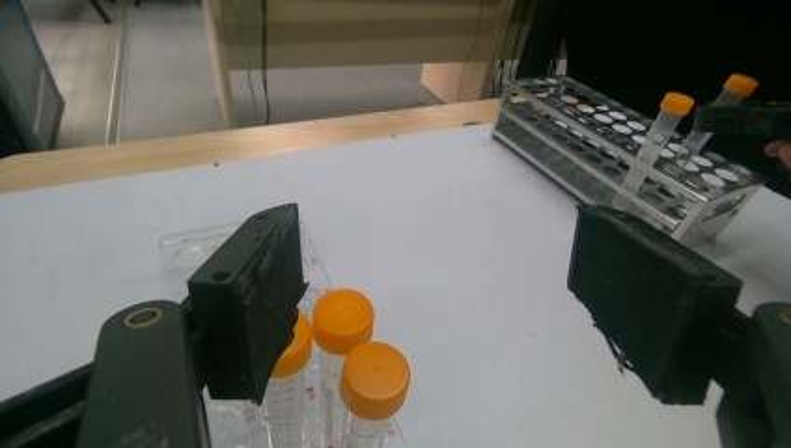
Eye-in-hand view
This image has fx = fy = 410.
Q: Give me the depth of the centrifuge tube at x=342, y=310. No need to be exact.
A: ~14 centimeters
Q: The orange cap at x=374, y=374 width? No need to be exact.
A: ~2 centimeters
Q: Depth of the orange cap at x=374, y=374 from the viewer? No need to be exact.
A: ~12 centimeters
